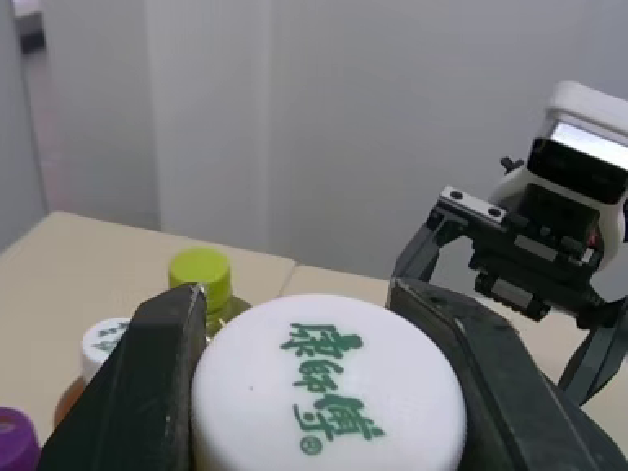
Input: Could you tell me how far apart pixel (348, 463) and pixel (501, 336) really are?
A) 26 mm
B) 3 mm
C) 12 mm
D) 6 mm
Output: A
Input: Find the depth of pixel (348, 463).
A) 65 mm
B) 104 mm
C) 40 mm
Output: A
Input: How far does pixel (535, 313) lie from the point of view of this shot?
A) 304 mm
B) 576 mm
Output: A
Input: What is the distance between the camera and pixel (415, 431)?
A) 47 mm
B) 68 mm
Output: B
Input: Does the camera see pixel (389, 377) at a greater distance than pixel (609, 129)?
A) No
B) Yes
Output: A
Input: Estimate the true distance between pixel (389, 377) and pixel (609, 129).
A) 111 mm
B) 226 mm
Output: B
Input: how far away is pixel (415, 431) from pixel (475, 445)
In millimeters, please.
Output: 7 mm.
